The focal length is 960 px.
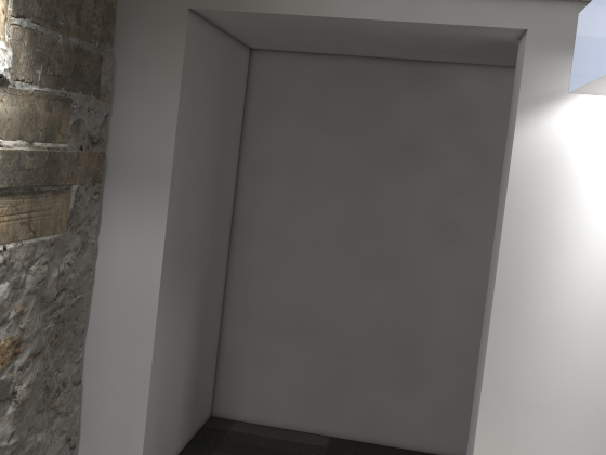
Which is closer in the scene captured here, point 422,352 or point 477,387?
point 477,387

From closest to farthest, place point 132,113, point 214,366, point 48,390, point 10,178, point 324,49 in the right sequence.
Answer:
point 10,178 < point 48,390 < point 132,113 < point 324,49 < point 214,366

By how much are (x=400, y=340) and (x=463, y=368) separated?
0.35 meters

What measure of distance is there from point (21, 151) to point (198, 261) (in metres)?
1.62

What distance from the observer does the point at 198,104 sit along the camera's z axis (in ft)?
13.5

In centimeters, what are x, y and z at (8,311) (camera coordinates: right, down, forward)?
(-96, 27, 306)

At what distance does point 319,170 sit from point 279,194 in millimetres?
249

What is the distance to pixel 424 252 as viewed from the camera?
5.07 m

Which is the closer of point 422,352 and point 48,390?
point 48,390

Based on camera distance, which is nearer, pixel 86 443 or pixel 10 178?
pixel 10 178

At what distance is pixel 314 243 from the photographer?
514cm

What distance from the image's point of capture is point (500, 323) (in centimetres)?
369

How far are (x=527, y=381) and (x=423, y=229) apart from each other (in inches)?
58.9

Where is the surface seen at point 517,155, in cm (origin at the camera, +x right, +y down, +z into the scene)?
(79, -27, 364)

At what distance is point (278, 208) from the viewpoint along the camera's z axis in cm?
515

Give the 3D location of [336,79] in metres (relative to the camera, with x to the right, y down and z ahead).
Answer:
(0.17, -0.78, 5.07)

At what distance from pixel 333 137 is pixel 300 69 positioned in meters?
0.40

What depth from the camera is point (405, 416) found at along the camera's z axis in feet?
16.9

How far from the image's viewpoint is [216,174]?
15.3 feet

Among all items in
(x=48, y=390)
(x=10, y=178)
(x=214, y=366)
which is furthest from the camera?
(x=214, y=366)

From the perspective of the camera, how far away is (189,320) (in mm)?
4468

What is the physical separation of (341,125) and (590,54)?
152 inches

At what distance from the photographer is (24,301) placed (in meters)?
3.17
